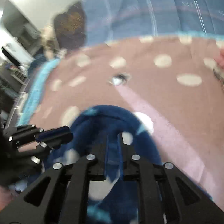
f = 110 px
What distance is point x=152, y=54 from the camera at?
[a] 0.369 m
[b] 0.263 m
[a] 0.369 m
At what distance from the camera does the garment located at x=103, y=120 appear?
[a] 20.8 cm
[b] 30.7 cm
[a] 20.8 cm
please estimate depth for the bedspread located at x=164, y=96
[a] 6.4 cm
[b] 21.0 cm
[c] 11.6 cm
[b] 21.0 cm
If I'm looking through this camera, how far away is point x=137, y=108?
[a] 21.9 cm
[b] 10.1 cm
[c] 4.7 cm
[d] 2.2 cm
[a] 21.9 cm
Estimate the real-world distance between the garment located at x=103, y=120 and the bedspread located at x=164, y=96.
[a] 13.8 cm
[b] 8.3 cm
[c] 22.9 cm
[a] 13.8 cm
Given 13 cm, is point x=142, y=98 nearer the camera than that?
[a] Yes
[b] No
[b] No
